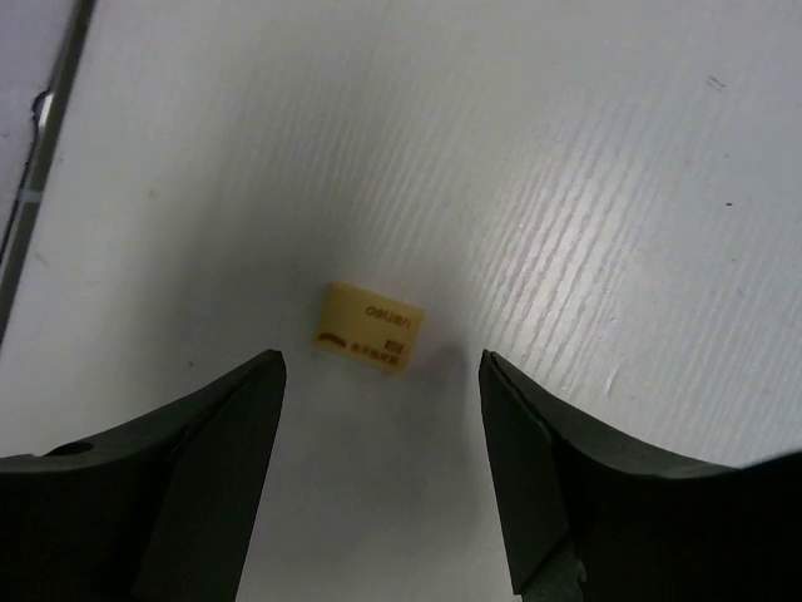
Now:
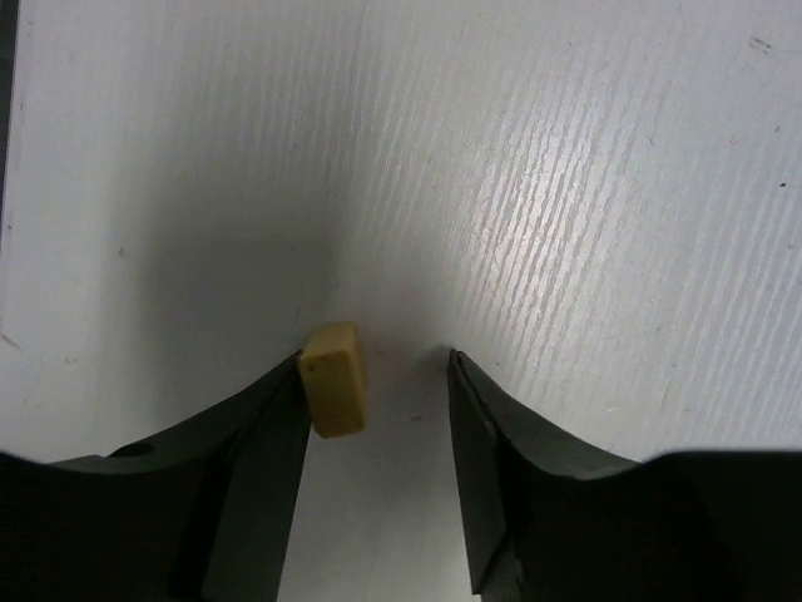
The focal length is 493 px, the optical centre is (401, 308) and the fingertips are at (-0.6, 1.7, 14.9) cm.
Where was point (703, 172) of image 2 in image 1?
[661, 188]
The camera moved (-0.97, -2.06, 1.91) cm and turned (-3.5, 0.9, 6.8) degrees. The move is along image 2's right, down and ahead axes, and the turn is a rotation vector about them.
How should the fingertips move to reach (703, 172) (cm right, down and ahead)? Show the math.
Match in image 1: (661, 188)
Lens distortion: small
Corrected for the turn = (661, 188) rotated by (3.5, -0.9, -6.8) degrees = (638, 127)
Shift in x = 638 - 703 = -65 px
Pixels from centre = 638 - 401 = 237 px
Depth = (focal length · move right - pixels from centre · move ahead) / shift = (493 · (-0.97) - 237 · 1.91) / (-65) = (-478.21 - 452.67) / (-65) = -930.88 / (-65) = 14.3 cm
Right of the camera ≈ 8.9 cm
Down from the camera ≈ -4.0 cm
Offset = (right, down, depth) - fingertips = (8.9, -4.0, 14.3) - (-0.6, 1.7, 14.9) = (9.5, -5.7, -0.6) cm
Between the fingers? no
